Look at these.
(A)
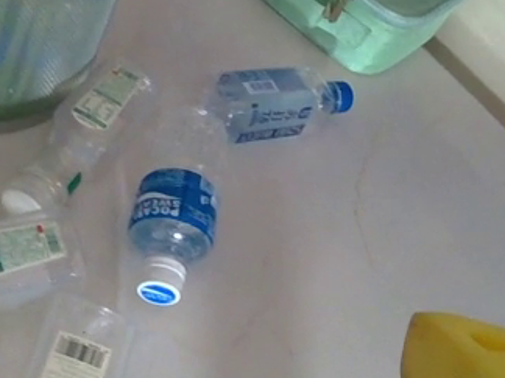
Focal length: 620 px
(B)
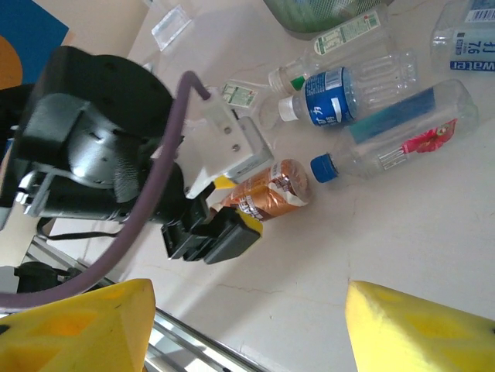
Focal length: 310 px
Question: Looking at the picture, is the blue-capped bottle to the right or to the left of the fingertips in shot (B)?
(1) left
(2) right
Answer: (2)

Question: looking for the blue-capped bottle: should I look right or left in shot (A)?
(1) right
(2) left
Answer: (2)

